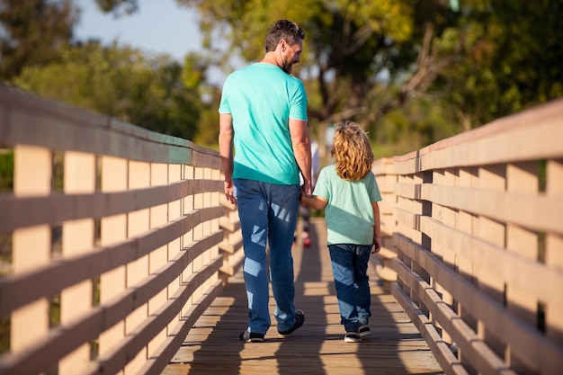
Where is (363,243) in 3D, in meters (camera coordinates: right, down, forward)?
(0.54, 0.37, 11.07)

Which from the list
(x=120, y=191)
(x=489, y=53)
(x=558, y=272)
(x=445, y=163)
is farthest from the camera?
(x=489, y=53)

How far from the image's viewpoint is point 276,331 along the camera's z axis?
11.8 meters

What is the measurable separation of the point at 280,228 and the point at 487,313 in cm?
410

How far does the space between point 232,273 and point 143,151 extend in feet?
28.5

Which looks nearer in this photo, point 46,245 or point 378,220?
point 46,245

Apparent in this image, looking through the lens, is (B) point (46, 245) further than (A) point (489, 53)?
No

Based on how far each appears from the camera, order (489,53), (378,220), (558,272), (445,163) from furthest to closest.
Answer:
(489,53)
(378,220)
(445,163)
(558,272)

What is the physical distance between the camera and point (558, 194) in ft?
16.8

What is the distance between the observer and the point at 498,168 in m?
7.32

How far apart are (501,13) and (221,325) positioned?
53005 millimetres

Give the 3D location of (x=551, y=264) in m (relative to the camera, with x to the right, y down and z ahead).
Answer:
(0.88, 0.25, 5.46)

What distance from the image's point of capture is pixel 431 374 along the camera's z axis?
939cm

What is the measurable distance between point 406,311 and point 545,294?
746cm

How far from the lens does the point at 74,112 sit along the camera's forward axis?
5.92m

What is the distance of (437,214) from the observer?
10.4 m

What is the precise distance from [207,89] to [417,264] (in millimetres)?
51959

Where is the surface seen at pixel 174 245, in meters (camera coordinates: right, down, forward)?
(-0.66, 0.35, 10.25)

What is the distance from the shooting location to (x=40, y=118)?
5.27 metres

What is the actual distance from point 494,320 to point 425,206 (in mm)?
4989

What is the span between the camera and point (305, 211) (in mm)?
25128

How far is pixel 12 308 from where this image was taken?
193 inches

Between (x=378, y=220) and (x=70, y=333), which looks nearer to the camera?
(x=70, y=333)
